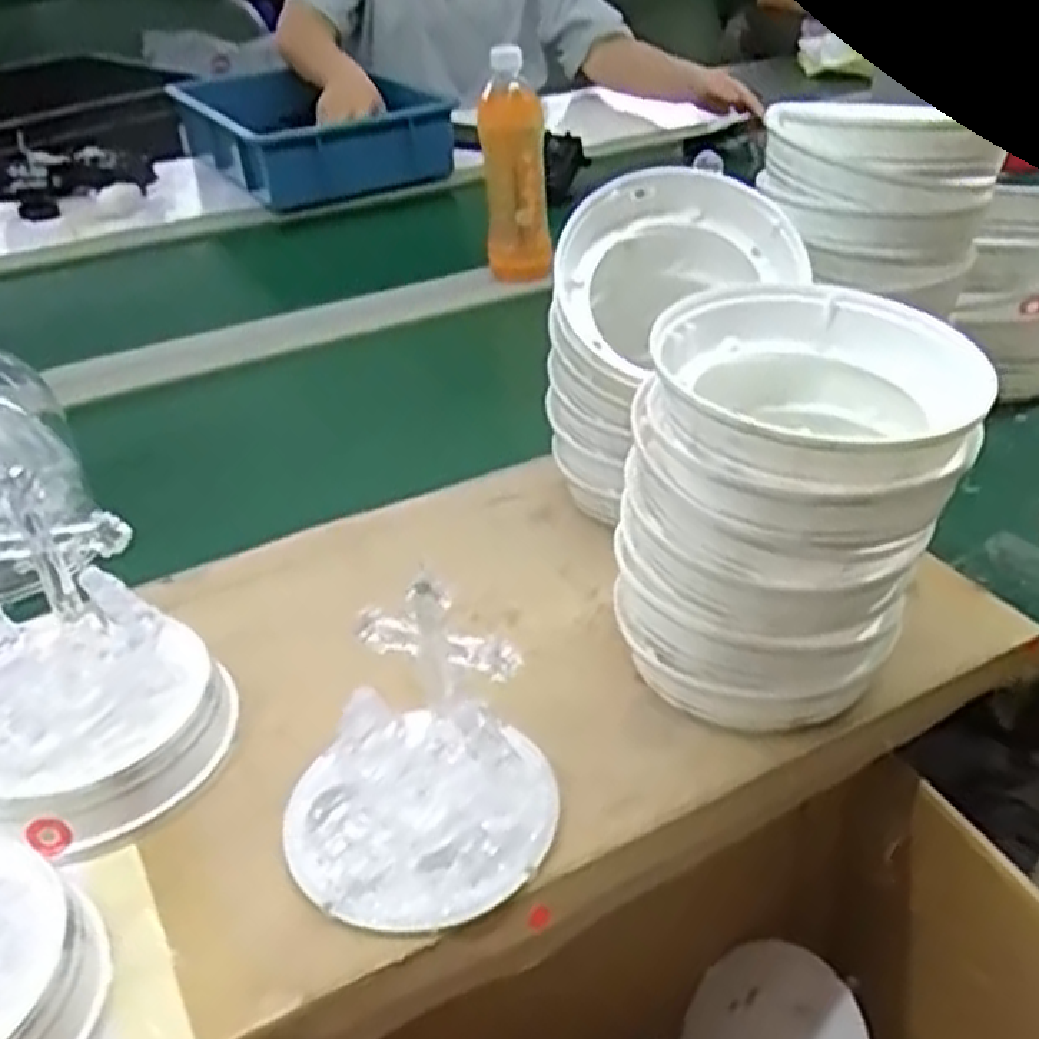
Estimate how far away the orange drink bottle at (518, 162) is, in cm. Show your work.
Opposite edges: (505, 44), (519, 281)
True size ≈ 22.8 cm
Apparent size = √((519 - 505)² + (281 - 44)²) = 237 px
Focal length ≈ 1090 px
Depth = focal length × true size / apparent size = 1090 × 22.8 / 237 = 104.9 cm
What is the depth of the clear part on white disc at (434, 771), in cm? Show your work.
Opposite edges: (421, 577), (421, 934)
True size ≈ 16.3 cm
Apparent size = 934 - 577 = 357 px
Depth = focal length × true size / apparent size = 1090 × 16.3 / 357 = 49.8 cm
